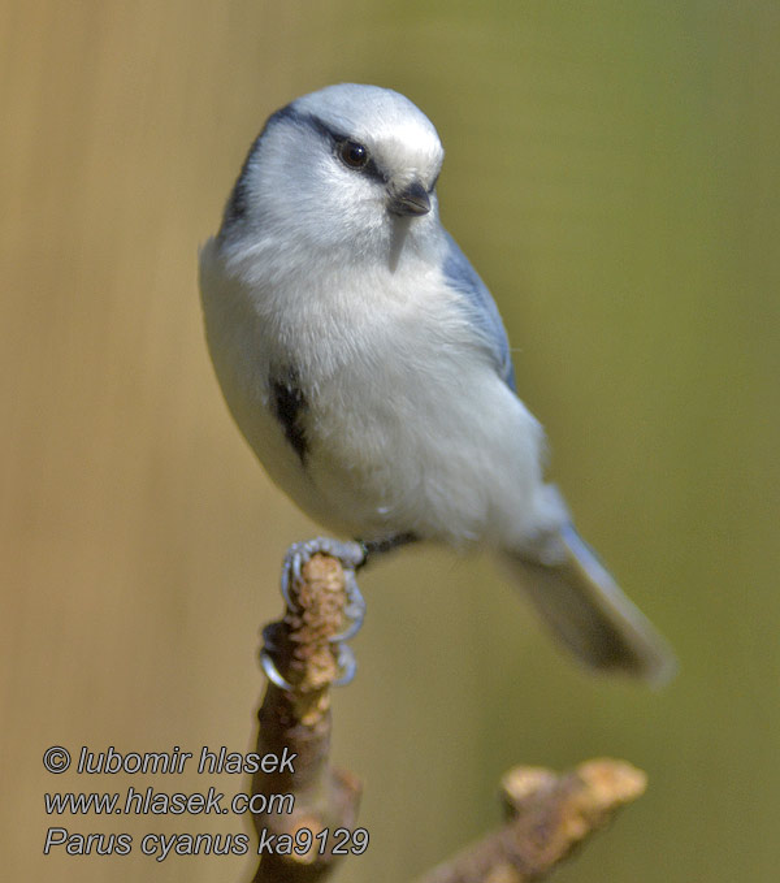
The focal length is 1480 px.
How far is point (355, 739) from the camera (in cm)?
28.6
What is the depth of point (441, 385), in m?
0.203
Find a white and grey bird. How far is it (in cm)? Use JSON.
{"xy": [393, 364], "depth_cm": 19.7}
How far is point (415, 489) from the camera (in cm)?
21.1
